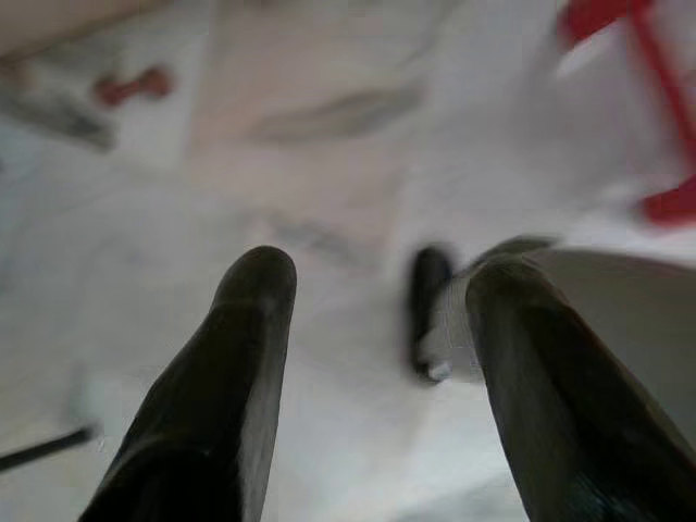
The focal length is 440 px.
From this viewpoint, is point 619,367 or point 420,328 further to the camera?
point 420,328

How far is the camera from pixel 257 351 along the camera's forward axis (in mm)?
65

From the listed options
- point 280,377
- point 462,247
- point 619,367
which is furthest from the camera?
point 462,247

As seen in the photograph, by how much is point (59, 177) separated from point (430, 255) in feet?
2.350

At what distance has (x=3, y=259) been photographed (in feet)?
2.798

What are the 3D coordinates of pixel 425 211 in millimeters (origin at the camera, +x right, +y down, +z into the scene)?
(109, -71, 639)

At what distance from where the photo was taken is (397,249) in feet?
2.114

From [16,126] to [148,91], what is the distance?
30.0 cm

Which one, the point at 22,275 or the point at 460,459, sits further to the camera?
the point at 22,275

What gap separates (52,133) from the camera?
0.825 metres

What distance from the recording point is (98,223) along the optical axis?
2.724ft

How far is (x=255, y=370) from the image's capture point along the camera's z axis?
62 mm

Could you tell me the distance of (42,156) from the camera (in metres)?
0.836

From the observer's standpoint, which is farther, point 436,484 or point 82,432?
point 82,432

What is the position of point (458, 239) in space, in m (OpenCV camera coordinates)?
(0.156, -0.030, 0.640)

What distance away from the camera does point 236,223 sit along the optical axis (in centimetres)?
68.3

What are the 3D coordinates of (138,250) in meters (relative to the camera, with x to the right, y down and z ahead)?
(-0.388, -0.018, 0.807)

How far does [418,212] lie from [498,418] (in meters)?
0.563

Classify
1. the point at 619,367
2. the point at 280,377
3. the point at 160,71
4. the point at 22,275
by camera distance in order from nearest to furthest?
the point at 619,367
the point at 280,377
the point at 160,71
the point at 22,275

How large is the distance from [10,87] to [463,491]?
106.4 centimetres

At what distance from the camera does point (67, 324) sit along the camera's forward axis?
83.4 cm

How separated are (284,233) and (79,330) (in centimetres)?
48.0

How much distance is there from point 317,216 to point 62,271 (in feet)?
1.795
